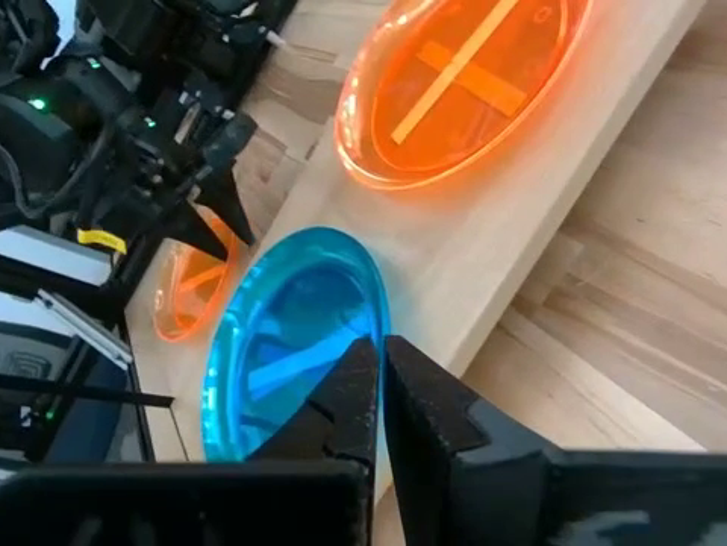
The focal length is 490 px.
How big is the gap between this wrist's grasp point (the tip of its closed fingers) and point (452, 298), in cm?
11.8

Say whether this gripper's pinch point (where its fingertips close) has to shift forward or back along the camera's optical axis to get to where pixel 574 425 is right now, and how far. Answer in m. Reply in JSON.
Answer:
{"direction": "forward", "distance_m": 0.106}

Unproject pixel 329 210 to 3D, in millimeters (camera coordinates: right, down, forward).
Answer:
(-23, -40, 315)

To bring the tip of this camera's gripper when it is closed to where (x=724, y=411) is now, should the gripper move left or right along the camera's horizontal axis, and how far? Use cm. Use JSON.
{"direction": "right", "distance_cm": 12.6}

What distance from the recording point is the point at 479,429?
0.216ft

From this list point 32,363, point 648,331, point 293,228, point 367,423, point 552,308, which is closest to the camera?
point 367,423

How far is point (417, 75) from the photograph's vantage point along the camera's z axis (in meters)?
0.292

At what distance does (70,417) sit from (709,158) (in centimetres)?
83.4

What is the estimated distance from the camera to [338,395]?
0.075 metres

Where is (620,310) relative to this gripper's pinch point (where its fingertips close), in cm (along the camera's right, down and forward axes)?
(10.7, -0.3, 11.0)

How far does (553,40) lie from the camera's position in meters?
0.229

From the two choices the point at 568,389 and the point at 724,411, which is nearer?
the point at 724,411

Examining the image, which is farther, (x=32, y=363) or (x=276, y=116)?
(x=32, y=363)

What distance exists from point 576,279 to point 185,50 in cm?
52.8

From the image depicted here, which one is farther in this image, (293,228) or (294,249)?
(293,228)

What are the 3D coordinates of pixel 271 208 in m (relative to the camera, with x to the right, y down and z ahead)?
(-0.089, -0.062, 0.466)

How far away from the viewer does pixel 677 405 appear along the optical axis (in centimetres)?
19.3

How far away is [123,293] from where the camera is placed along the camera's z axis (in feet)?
2.175

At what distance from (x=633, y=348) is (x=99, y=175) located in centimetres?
35.6

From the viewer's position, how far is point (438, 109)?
269mm

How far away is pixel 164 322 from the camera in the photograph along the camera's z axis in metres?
0.538

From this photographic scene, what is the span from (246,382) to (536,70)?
0.237 metres

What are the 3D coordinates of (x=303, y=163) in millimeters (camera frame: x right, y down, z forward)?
(-57, -102, 453)

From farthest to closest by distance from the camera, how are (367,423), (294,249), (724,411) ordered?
(294,249), (724,411), (367,423)

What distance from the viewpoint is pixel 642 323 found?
212 mm

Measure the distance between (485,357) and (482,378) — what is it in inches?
0.43

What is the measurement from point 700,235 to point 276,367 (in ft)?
0.725
